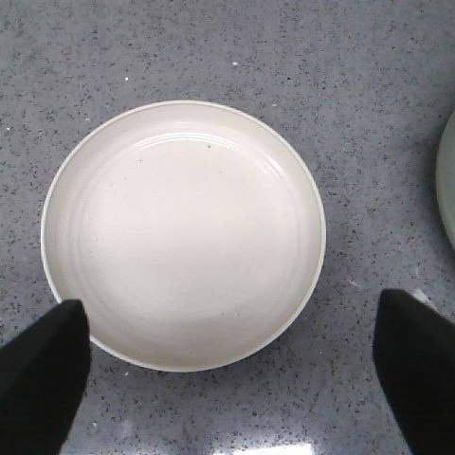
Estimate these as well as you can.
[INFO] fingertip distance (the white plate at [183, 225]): 23.4 centimeters
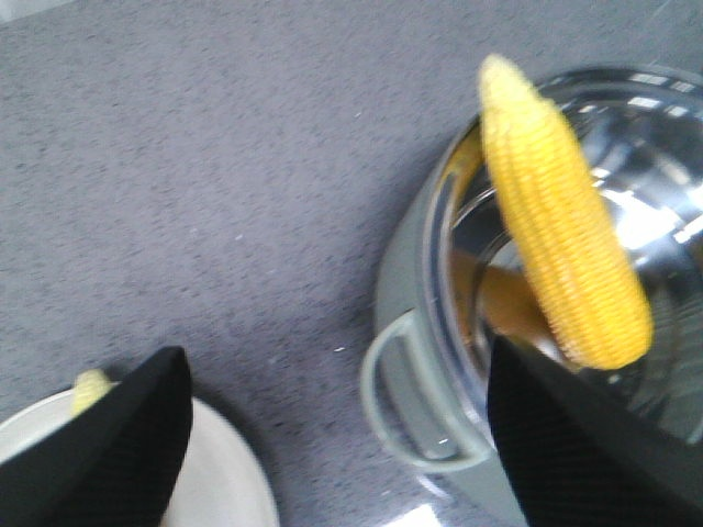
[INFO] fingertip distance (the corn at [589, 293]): 20.5 centimeters
